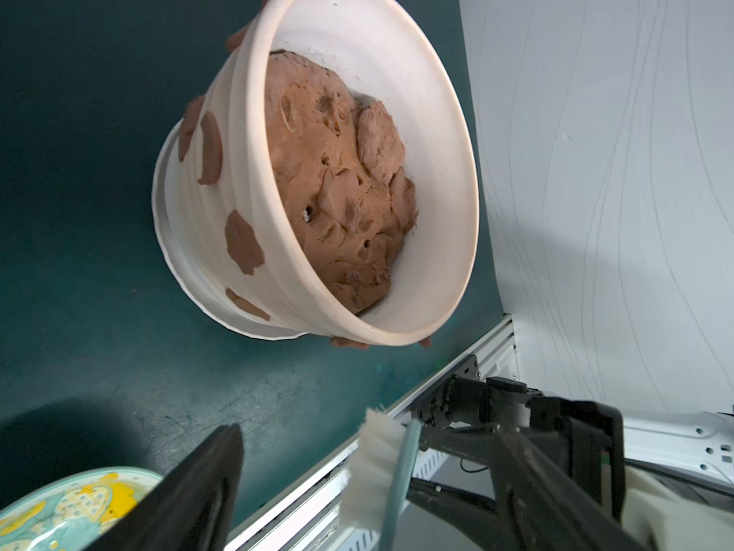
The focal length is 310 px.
Input: Quick one: lateral offset from the jaws to the yellow-patterned plate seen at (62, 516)? (in centimeters)
Output: 17.4 centimetres left
Input: Do the fingers need to come up or go down in the wrist cam's view to aim at the yellow-patterned plate?
Output: down
Input: Distance the end effector must still advance to draw level with the yellow-patterned plate? (in centimeters)
Output: 3.6 centimetres
